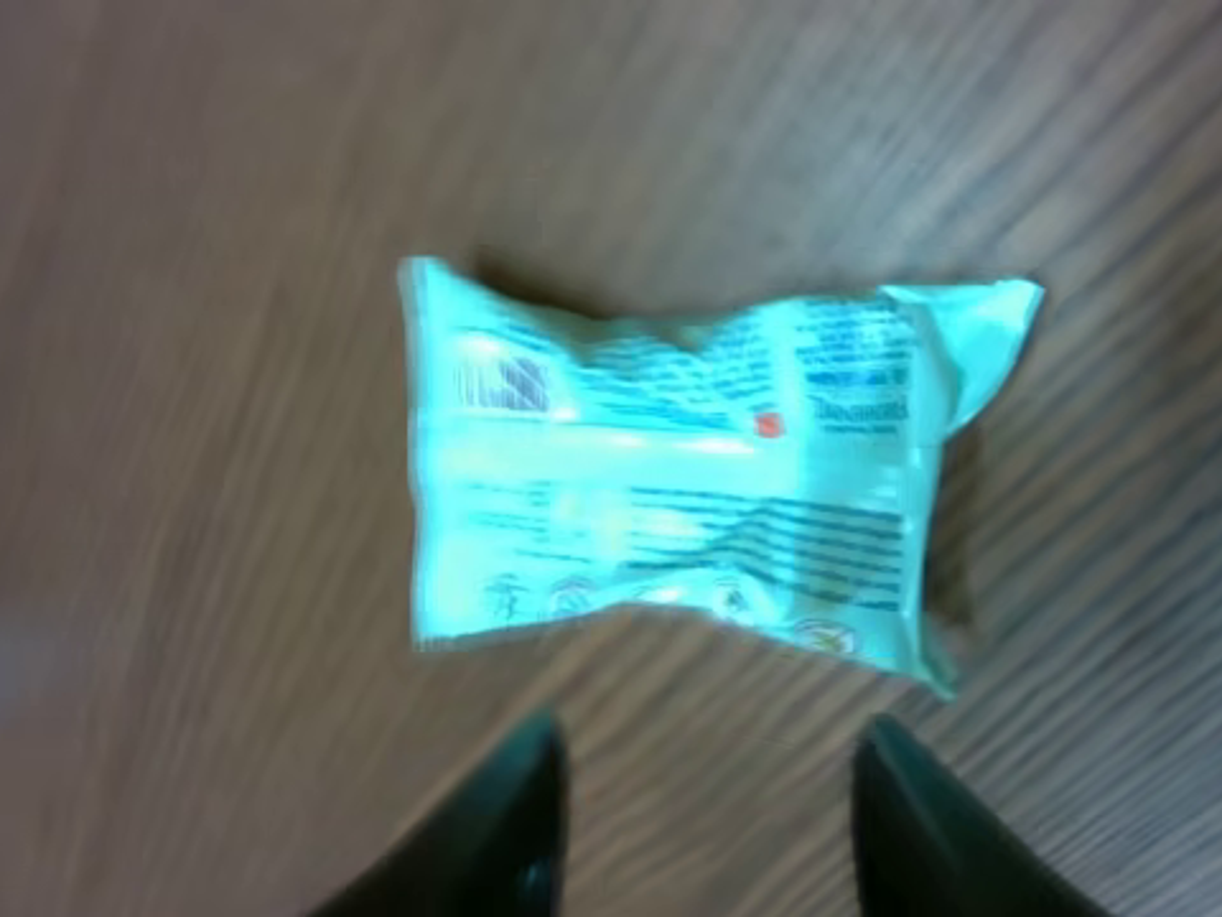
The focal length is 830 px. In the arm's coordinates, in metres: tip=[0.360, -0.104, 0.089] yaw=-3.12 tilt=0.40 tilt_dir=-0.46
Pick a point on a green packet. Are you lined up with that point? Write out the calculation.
Green packet: pixel (670, 462)
Where the gripper would land: (845, 541)
Offset right in the picture ≈ -0.036 m
Offset up in the picture ≈ 0.014 m
Picture right, in the arm's axes = (cos(yaw), sin(yaw)) = (cos(-3.12), sin(-3.12)) = (-1.000, -0.022)
Picture up, in the arm's axes = (-sin(yaw), cos(yaw)) = (0.022, -1.000)
Move = offset right × picture right + offset up × picture up = -0.036 × (-1.000, -0.022) + 0.014 × (0.022, -1.000) = (0.036, -0.013) m
Target = tip + move = (0.360, -0.104) + (0.036, -0.013) = (0.396, -0.117) m
Length of the move = √(0.036² + (-0.013)²) = 0.038 m
Lined up (within 0.02 m)? 0.038 ≥ 0.02, so no
